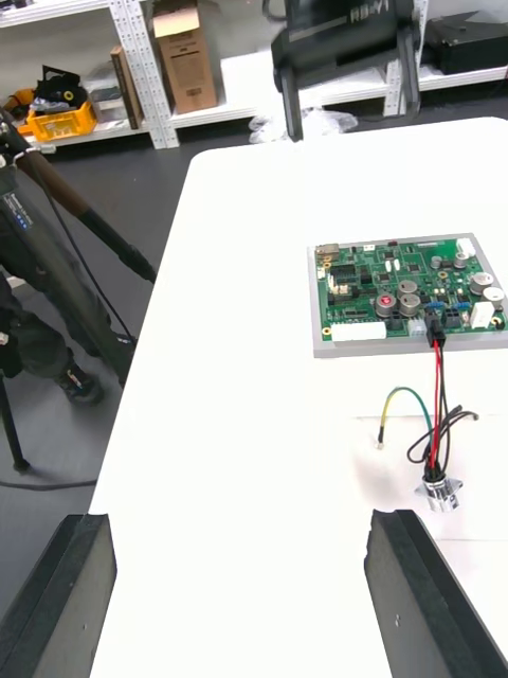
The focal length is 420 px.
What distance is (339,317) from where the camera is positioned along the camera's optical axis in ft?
1.429

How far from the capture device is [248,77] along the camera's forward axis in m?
2.243

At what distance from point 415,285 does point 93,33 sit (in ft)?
8.915

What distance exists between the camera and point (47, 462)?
4.363 ft

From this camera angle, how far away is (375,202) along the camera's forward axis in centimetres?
77.6

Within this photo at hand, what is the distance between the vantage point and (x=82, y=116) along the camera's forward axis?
2.360 metres

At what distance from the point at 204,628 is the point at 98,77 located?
2803 millimetres

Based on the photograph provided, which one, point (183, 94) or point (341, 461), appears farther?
point (183, 94)

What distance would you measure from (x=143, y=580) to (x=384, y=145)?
36.53 inches

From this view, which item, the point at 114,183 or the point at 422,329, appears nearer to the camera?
the point at 422,329

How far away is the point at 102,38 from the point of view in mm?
2325

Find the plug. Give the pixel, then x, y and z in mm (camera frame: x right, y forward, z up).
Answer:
(436,336), at (176, 391, 1)

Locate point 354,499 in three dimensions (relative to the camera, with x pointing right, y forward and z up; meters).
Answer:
(0.113, 0.454, -0.178)

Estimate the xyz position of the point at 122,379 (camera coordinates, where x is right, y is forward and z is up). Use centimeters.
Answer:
(-26.7, 86.6, -8.8)

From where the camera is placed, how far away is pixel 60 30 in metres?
2.306

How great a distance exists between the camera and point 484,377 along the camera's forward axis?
1.454 feet

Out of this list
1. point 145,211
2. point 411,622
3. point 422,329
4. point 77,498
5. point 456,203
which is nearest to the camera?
point 411,622

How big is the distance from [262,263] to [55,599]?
0.675 m
